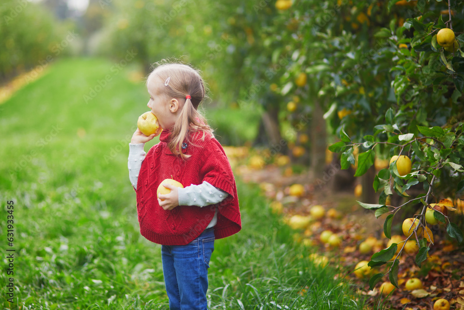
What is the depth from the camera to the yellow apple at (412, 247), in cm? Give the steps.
Opposite edges: (404, 247), (418, 247)
Physical size across the line of sight ≈ 7.8 cm
Size in pixels = 418 − 404 = 14 px
Focal length ≈ 340 px
Distance = focal length × physical size ÷ size in pixels = 340 × 7.8 ÷ 14 = 189.4 cm
